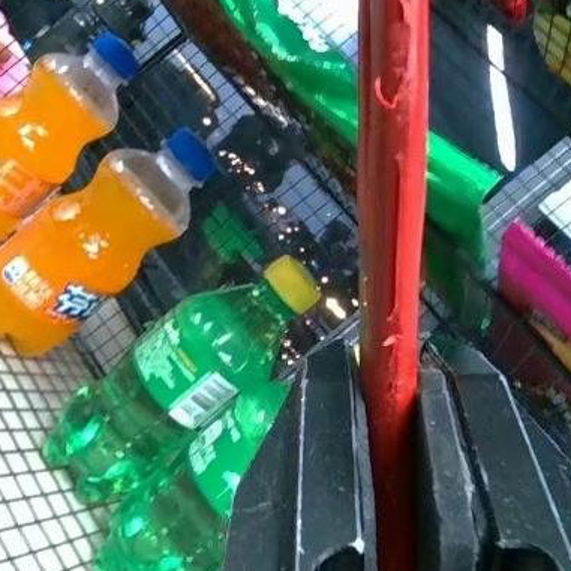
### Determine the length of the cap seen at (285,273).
I'd say 1.2 inches.

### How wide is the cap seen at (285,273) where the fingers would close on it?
Looks like 0.8 inches.

